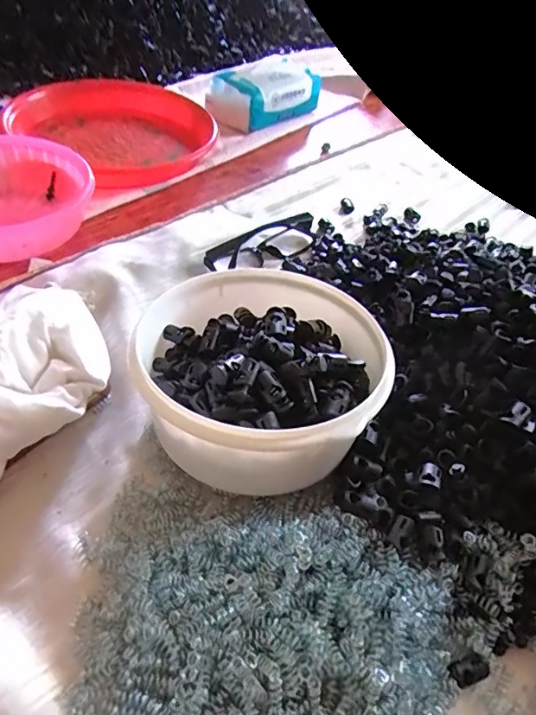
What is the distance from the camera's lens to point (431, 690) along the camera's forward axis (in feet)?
0.82

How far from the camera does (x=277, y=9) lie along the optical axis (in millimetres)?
1012

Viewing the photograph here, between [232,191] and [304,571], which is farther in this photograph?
[232,191]

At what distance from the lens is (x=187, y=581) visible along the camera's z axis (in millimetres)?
264

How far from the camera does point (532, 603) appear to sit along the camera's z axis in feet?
0.93

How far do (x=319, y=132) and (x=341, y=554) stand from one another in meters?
0.68

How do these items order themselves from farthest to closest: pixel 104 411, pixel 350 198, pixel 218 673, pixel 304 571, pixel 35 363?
pixel 350 198
pixel 104 411
pixel 35 363
pixel 304 571
pixel 218 673

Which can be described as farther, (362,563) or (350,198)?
(350,198)

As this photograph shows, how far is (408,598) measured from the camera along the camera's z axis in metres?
0.26

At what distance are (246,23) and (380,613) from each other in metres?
1.05

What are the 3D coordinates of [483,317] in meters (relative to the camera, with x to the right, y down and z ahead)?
(0.151, -0.028, 0.348)

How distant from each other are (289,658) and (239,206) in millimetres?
465

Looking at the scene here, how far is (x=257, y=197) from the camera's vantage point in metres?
0.58

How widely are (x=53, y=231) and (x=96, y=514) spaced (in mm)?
279

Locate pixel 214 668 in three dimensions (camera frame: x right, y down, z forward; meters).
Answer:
(-0.026, 0.155, 0.238)

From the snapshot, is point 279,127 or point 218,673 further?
point 279,127

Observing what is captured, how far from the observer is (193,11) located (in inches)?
34.83

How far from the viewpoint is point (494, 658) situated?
27.1cm

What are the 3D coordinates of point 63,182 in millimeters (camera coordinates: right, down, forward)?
(-220, -188, 527)

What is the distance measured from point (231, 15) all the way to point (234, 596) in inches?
40.44

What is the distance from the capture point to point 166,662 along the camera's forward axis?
240 mm

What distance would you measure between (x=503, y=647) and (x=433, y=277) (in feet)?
0.83

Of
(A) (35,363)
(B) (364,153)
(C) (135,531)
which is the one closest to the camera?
(C) (135,531)
